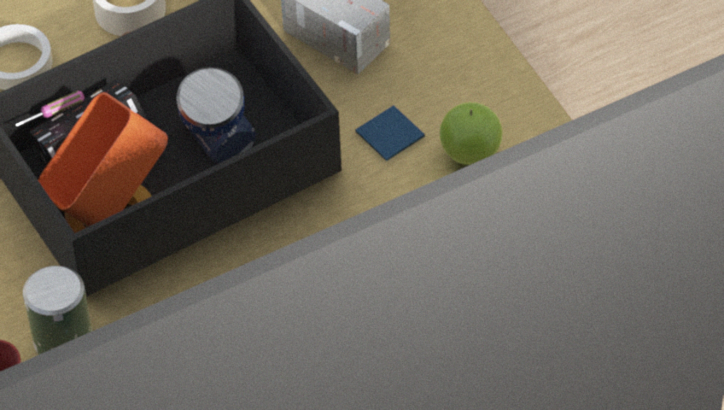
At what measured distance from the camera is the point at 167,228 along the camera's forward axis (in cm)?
340.7

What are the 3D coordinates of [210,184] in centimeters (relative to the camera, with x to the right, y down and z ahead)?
(-18.9, -2.6, 339.1)

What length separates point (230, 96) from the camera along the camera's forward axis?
3.46 metres

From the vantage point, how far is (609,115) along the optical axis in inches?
114.75

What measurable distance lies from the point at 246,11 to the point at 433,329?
691 millimetres

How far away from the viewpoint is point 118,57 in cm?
353.2

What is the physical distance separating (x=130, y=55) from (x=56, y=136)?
0.16 metres

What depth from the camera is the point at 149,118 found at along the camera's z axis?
3.58m

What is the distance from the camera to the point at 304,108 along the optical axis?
3523 mm

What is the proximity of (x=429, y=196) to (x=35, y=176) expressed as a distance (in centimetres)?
83.8

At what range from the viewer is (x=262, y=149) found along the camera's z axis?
3400 millimetres

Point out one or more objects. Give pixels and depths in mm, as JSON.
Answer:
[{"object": "screwdriver", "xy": [59, 106], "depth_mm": 3485}, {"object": "tile", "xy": [389, 132], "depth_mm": 3557}]

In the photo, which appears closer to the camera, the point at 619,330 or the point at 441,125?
the point at 619,330

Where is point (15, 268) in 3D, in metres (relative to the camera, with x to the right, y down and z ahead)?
(-0.438, 0.080, 3.443)

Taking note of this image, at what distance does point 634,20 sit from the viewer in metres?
4.89

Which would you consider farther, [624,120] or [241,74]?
[241,74]

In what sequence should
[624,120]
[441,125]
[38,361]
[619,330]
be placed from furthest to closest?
[441,125]
[619,330]
[624,120]
[38,361]

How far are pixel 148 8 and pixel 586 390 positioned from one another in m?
0.82
